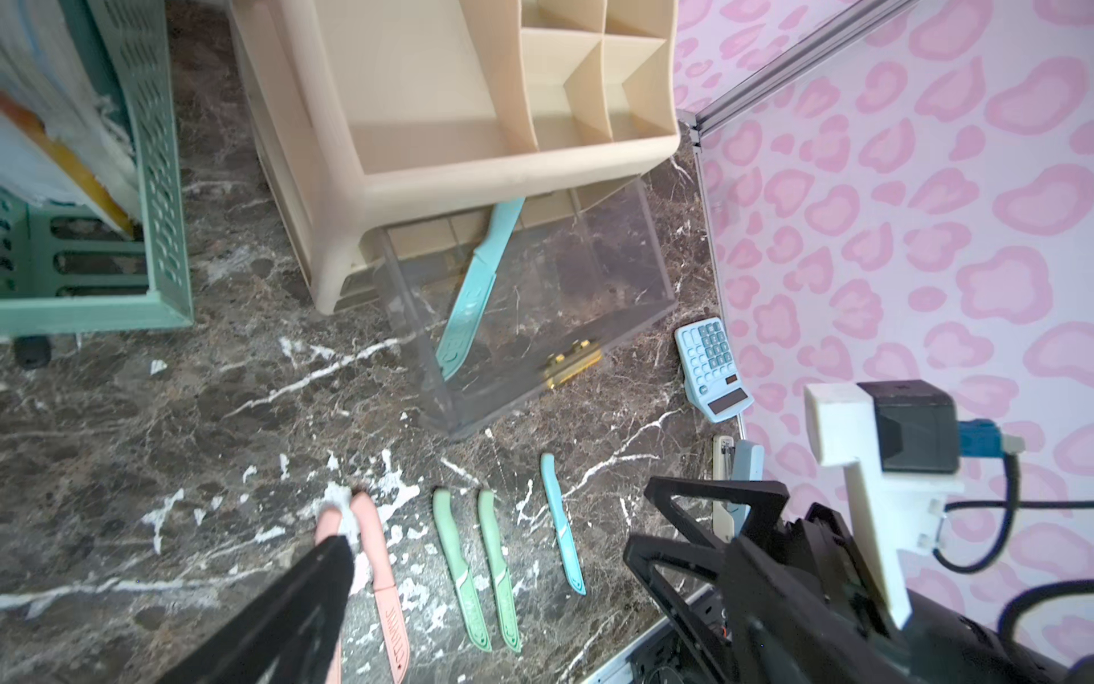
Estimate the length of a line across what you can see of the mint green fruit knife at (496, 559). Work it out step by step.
Physical size ~ 17.1 cm
Opposite edges: (483, 490), (515, 651)
Size in pixels = sqrt((515 - 483)**2 + (651 - 490)**2) = 164 px
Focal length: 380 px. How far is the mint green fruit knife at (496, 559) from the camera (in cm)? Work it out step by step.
Distance = focal length * physical size / size in pixels = 380 * 17.1 / 164 = 39.6 cm
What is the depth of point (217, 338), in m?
0.314
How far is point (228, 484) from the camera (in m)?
0.308
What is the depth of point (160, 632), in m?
0.280
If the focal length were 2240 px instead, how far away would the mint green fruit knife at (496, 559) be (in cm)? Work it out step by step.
Distance = focal length * physical size / size in pixels = 2240 * 17.1 / 164 = 233.6 cm
